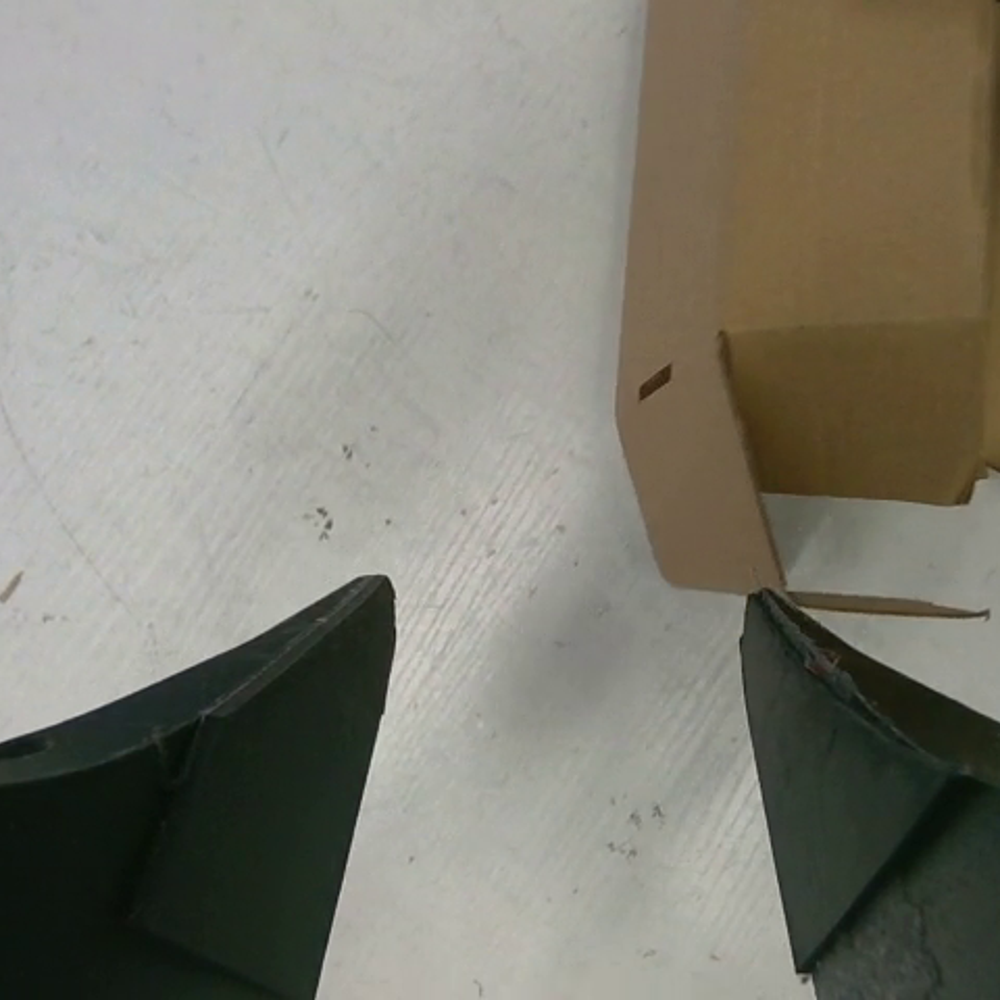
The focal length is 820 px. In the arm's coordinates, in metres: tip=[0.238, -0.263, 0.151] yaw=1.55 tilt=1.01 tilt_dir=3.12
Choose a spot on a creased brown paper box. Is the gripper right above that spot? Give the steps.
Creased brown paper box: at (884, 230)
Going straight down, the gripper lands at: (581, 606)
Error right in the image ~ 0.056 m
Error up in the image ~ 0.065 m
Image right, in the arm's axes = (cos(yaw), sin(yaw)) = (cos(1.55), sin(1.55)) = (0.021, 1.000)
Image up, in the arm's axes = (-sin(yaw), cos(yaw)) = (-1.000, 0.021)
Move = error right * image right + error up * image up = 0.056 * (0.021, 1.000) + 0.065 * (-1.000, 0.021) = (-0.064, 0.057) m
Goal = tip + move = (0.238, -0.263) + (-0.064, 0.057) = (0.174, -0.206) m
Length of the move = sqrt((-0.064)**2 + 0.057**2) = 0.086 m
Lined up (within 0.02 m)? 0.086 >= 0.02, so no
